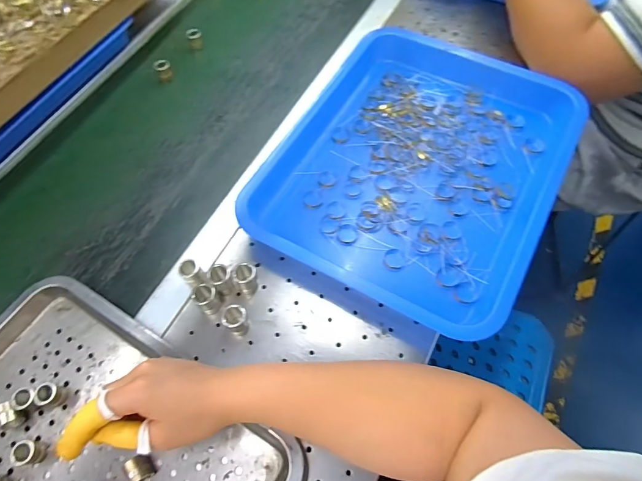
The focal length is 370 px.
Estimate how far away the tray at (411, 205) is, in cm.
44.9
